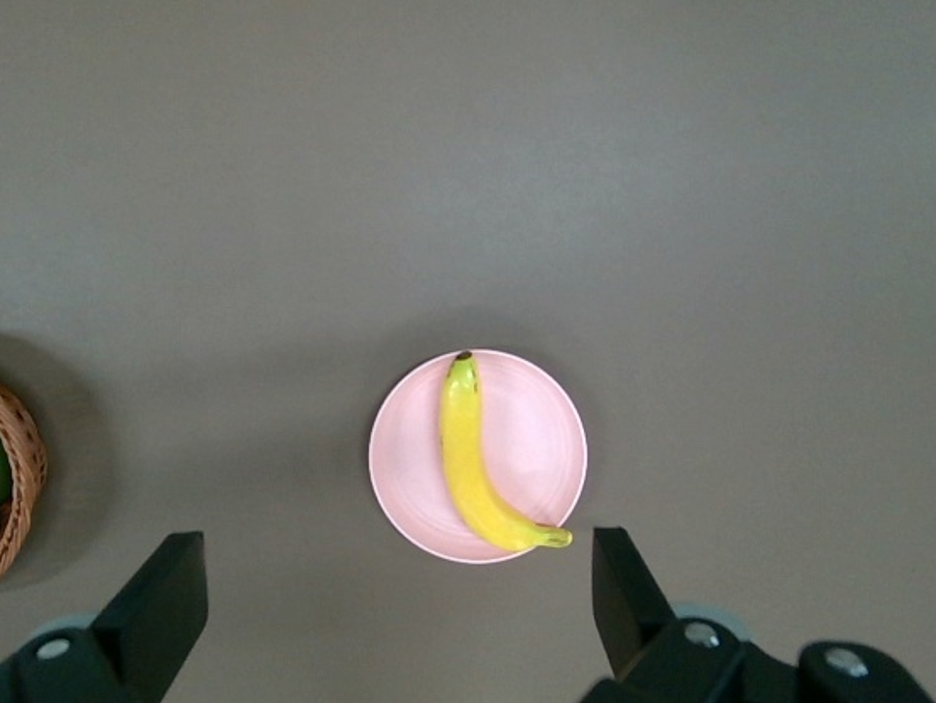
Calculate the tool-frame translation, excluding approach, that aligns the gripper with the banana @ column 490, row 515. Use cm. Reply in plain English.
Go 5.7 cm right and 18.0 cm down.
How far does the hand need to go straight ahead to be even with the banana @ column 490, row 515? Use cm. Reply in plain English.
40.6 cm in the pointing direction.
